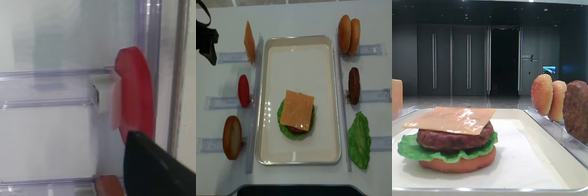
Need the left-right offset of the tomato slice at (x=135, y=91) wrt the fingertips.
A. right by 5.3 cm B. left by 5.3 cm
A. right by 5.3 cm

